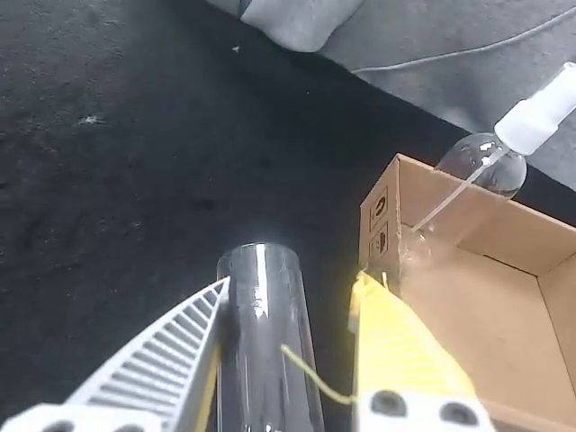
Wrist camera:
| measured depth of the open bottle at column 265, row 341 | 0.17 m. |
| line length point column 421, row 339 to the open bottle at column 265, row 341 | 0.09 m. |
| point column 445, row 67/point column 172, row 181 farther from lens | Point column 445, row 67. |
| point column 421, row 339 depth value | 0.10 m. |
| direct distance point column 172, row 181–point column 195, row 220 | 0.03 m. |
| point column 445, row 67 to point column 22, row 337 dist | 0.39 m. |
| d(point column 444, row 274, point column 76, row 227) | 0.24 m. |
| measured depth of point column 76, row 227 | 0.22 m. |
